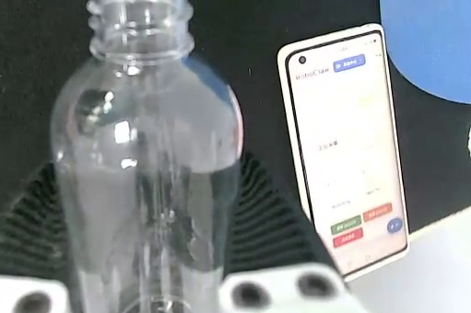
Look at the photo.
Input: As a diptych made by cutting this image in two, which panel shows the phone, left or right?
[1] left [2] right
Output: 2
Input: Which way, left or right, should the robot turn its wrist to bring the phone to the middle of the picture?
[1] left [2] right
Output: 2
